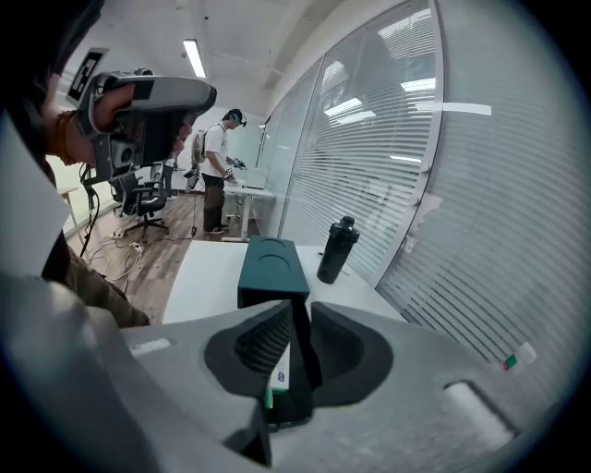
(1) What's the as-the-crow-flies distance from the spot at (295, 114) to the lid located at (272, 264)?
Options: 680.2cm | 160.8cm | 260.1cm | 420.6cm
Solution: 160.8cm
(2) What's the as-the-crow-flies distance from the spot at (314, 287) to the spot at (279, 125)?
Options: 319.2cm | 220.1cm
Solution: 220.1cm
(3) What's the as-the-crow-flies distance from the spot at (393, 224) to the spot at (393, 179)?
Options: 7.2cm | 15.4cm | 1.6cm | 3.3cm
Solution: 15.4cm
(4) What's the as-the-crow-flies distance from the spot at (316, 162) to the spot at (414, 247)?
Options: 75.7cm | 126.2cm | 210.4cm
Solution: 75.7cm
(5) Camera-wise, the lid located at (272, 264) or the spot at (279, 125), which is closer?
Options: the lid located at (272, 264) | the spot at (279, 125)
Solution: the lid located at (272, 264)
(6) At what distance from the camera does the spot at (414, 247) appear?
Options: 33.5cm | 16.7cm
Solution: 33.5cm
